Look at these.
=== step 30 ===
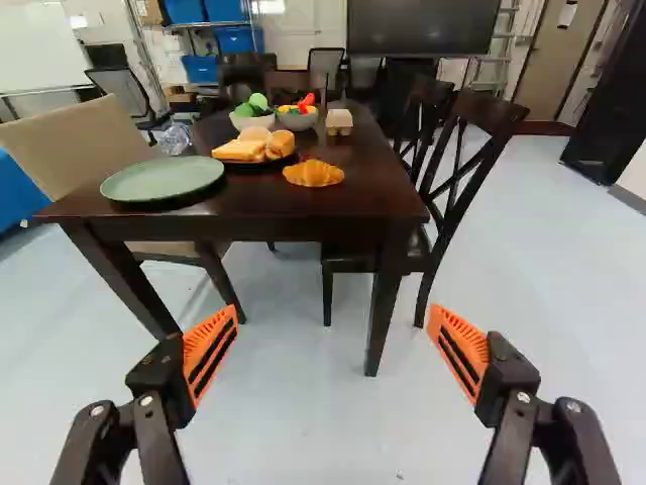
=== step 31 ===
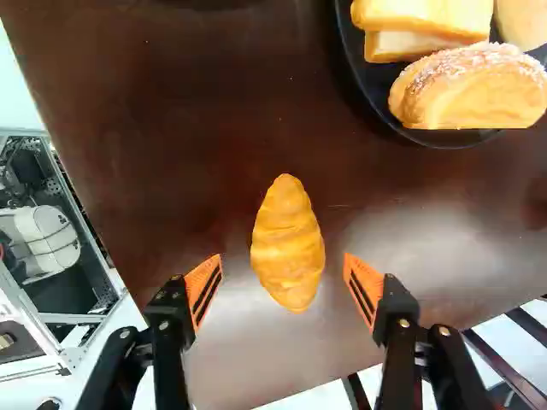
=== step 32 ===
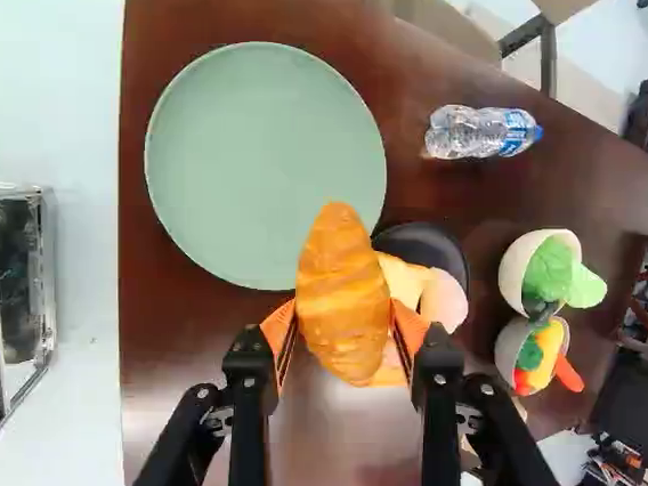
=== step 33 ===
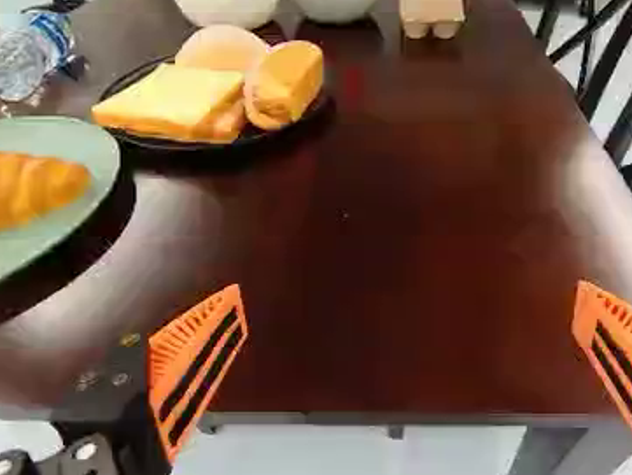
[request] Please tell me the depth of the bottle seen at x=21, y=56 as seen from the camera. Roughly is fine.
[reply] 53 cm
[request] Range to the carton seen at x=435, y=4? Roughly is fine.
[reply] 57 cm
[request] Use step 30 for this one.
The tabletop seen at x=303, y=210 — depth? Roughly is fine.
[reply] 47 cm
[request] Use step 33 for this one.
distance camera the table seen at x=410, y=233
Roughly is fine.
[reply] 33 cm
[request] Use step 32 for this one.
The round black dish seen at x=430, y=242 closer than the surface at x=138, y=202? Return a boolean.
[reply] False
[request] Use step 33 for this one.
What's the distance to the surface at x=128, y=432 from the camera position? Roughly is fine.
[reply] 13 cm
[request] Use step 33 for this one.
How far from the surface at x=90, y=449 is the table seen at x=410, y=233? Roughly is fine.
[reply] 25 cm
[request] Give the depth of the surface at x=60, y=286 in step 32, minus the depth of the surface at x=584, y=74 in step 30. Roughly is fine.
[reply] -271 cm
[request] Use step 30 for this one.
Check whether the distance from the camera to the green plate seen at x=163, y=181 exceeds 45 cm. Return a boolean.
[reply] True
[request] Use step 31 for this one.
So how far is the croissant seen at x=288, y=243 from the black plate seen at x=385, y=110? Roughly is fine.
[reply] 14 cm
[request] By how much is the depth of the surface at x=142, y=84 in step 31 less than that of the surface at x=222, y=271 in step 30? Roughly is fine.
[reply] 74 cm
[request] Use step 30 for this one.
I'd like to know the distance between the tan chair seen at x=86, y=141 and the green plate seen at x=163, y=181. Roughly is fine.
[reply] 51 cm
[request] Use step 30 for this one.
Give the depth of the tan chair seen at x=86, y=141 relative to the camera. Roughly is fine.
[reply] 78 cm
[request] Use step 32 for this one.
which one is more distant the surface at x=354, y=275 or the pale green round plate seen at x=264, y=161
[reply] The pale green round plate seen at x=264, y=161
